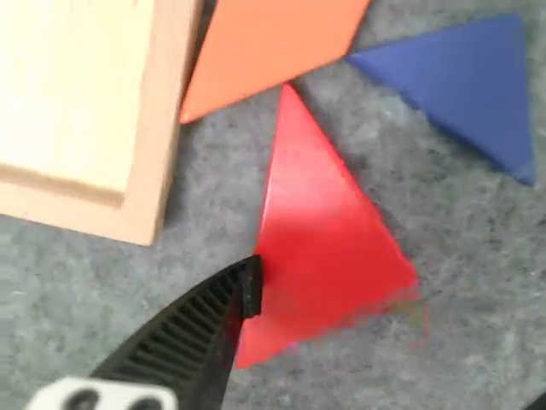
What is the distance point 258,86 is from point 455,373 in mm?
120

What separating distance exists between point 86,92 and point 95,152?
0.63 inches

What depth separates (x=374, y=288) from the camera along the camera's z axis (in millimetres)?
121

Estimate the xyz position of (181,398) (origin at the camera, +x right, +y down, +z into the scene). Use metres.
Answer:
(-0.019, 0.037, 0.075)

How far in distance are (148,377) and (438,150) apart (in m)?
0.10

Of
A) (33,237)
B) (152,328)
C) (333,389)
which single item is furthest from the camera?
(333,389)

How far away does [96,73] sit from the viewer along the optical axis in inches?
4.03

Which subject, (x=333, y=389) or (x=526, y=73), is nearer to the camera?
(x=526, y=73)

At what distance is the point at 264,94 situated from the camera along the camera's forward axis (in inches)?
4.19

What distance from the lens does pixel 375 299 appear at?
12.3 centimetres

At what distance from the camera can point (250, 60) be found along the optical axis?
0.324 ft

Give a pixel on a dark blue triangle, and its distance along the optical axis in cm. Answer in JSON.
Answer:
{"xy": [466, 77], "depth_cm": 10.2}

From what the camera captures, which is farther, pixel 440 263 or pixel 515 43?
pixel 440 263

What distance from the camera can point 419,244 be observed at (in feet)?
0.40

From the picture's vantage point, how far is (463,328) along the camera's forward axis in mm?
132

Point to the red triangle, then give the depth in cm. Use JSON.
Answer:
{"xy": [329, 239], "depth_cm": 11.6}

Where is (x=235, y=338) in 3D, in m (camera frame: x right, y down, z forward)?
(-0.012, 0.037, 0.106)

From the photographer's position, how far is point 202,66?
0.324 feet

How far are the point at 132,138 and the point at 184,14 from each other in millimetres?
36
